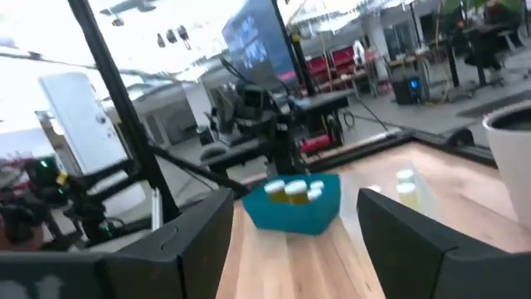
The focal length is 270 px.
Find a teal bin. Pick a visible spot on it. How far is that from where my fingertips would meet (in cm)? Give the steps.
Where the fingertips would meet: at (296, 197), depth ≈ 10.9 cm
Teal bin: at (303, 211), depth ≈ 46.9 cm
Ahead = object depth - fingertip depth = 46.9 - 10.9 = 36.0 cm
Right of the fingertips ≈ 4.7 cm
Down from the fingertips ≈ 8.6 cm
Distance = sqrt(ahead^2 + right^2 + down^2) = sqrt(36.0^2 + 4.7^2 + 8.6^2) = 37.3 cm
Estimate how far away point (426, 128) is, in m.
3.308
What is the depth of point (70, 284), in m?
0.038
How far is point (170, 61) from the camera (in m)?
4.157
